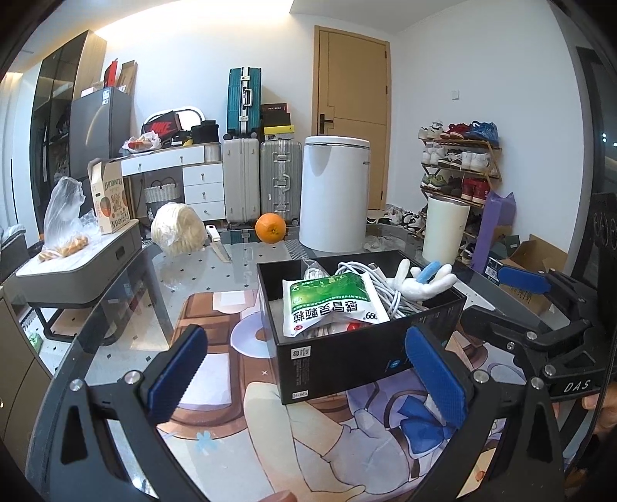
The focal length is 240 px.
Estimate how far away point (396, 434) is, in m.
0.14
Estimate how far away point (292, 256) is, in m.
0.45
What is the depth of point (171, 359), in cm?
7.3
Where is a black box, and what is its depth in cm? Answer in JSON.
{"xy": [311, 368], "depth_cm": 15.2}
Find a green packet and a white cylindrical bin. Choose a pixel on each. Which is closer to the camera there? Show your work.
Green packet: pixel (348, 297), depth ~ 18.2 cm
White cylindrical bin: pixel (335, 168), depth ~ 40.7 cm
Comparison: 18.2 < 40.7
Closer: green packet
